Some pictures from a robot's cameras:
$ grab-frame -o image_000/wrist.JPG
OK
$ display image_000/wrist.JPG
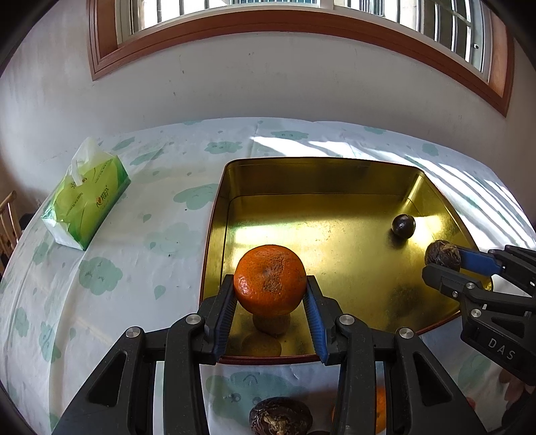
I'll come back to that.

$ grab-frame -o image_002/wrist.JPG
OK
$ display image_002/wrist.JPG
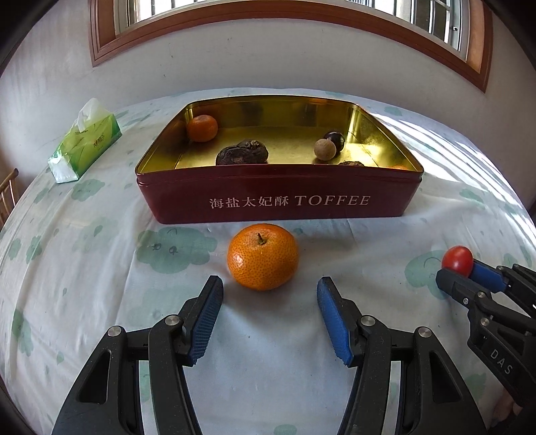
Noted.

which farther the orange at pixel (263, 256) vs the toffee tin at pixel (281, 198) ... toffee tin
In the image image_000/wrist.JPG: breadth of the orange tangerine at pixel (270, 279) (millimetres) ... 38
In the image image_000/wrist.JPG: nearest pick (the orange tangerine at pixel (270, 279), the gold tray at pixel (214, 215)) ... orange tangerine
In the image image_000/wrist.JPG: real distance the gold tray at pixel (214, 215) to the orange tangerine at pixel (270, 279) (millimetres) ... 73
